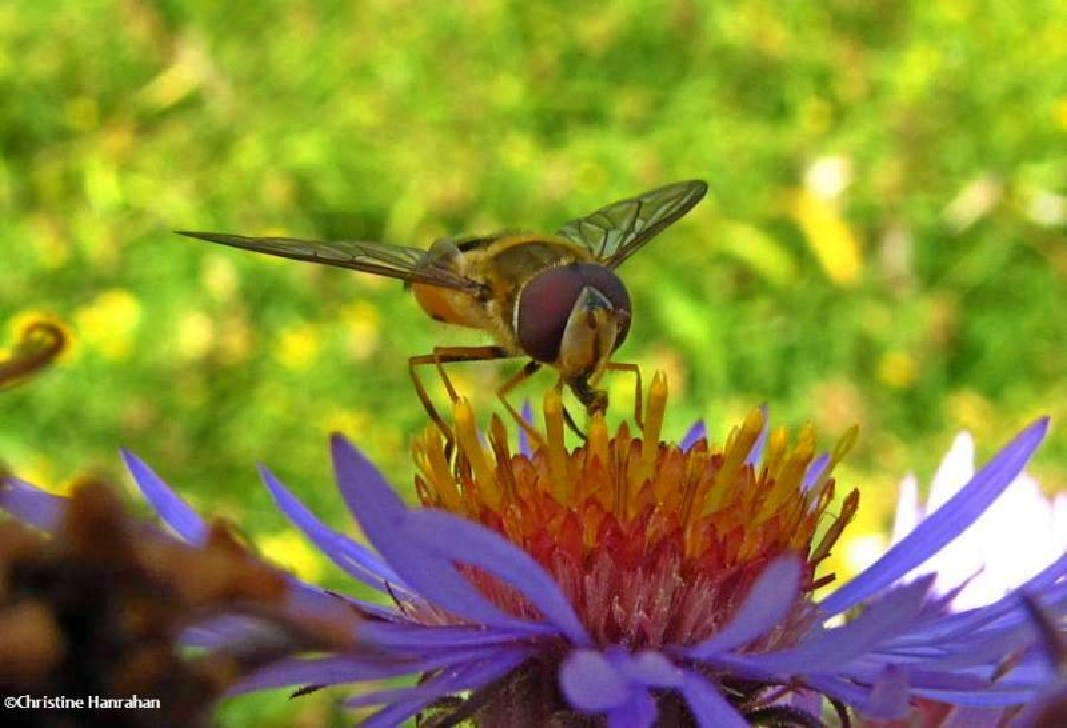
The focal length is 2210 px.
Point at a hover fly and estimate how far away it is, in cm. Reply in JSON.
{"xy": [516, 288], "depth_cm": 6.0}
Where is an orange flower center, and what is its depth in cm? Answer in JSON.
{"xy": [642, 515], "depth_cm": 4.9}
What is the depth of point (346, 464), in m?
0.040
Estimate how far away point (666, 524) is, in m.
0.049
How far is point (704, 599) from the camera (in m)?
0.048
